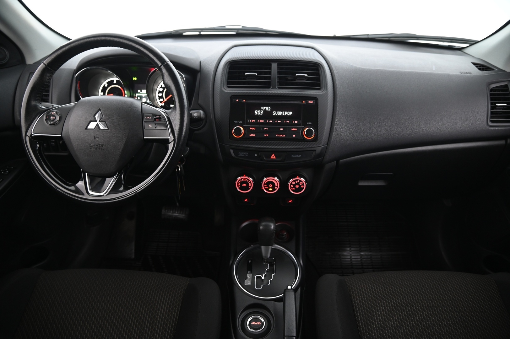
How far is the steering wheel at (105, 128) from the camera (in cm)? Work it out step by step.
Edge pixels: (102, 33), (102, 203)
True span ≈ 37.6 cm
Span in pixels = 203 − 33 = 170 px
Focal length ≈ 340 px
Distance from the camera = focal length × true span ÷ span in pixels = 340 × 37.6 ÷ 170 = 75.2 cm
